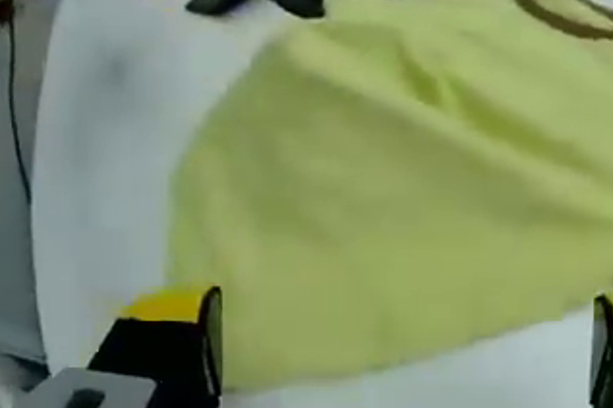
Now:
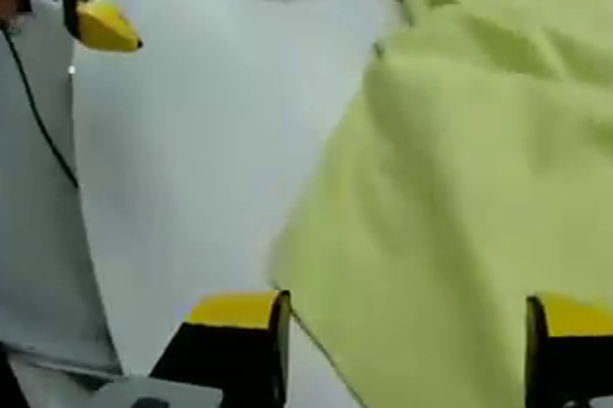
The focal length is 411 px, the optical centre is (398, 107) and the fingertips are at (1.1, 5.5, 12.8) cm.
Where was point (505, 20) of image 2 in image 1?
[423, 59]
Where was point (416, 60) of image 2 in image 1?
[327, 98]
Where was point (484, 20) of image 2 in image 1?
[401, 58]
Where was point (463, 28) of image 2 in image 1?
[378, 65]
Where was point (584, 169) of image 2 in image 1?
[478, 235]
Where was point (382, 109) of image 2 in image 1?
[283, 147]
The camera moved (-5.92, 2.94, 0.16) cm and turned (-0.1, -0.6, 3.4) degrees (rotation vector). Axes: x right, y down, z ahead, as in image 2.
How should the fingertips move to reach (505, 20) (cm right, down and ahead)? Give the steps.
In image 1: (423, 59)
Lens distortion: small
Without the rotation = (423, 59) rotated by (0.1, 0.6, -3.4) degrees = (424, 57)
Parallax in x = 424 - 505 = -81 px
Pixels from centre = 424 - 398 = 26 px
Depth = (focal length * move right - pixels from centre * move ahead) / parallax = (411 * (-5.92) - 26 * 0.16) / (-81) = (-2433.12 - 4.16) / (-81) = -2437.28 / (-81) = 30.1 cm
Right of the camera: about 8.1 cm
Down from the camera: about -6.6 cm
Offset = (right, down, depth) - fingertips = (8.1, -6.6, 30.1) - (1.1, 5.5, 12.8) = (7.0, -12.1, 17.3) cm
Between the fingers? no
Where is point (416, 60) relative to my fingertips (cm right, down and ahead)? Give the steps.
In image 1: (327, 98)
Lens distortion: small
Without the rotation = (327, 98) rotated by (0.1, 0.6, -3.4) degrees = (331, 101)
Parallax in x = 331 - 416 = -85 px
Pixels from centre = 331 - 398 = -67 px
Depth = (focal length * move right - pixels from centre * move ahead) / parallax = (411 * (-5.92) - (-67) * 0.16) / (-85) = (-2433.12 - (-10.72)) / (-85) = -2422.4 / (-85) = 28.5 cm
Right of the camera = (x - centre x) * depth / focal length = (416 - 398) * 28.5 / 411 = 1.2 cm
Down from the camera = (y - centre y) * depth / focal length = (60 - 107) * 28.5 / 411 = -3.3 cm
Offset = (right, down, depth) - fingertips = (1.2, -3.3, 28.5) - (1.1, 5.5, 12.8) = (0.1, -8.8, 15.7) cm
Between the fingers? no
